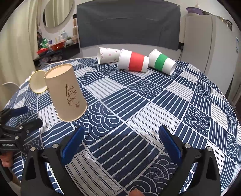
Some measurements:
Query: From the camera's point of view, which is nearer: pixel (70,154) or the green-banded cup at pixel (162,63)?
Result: pixel (70,154)
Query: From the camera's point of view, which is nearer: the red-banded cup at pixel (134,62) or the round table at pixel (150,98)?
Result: round table
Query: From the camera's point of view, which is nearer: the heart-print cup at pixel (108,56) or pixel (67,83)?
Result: pixel (67,83)
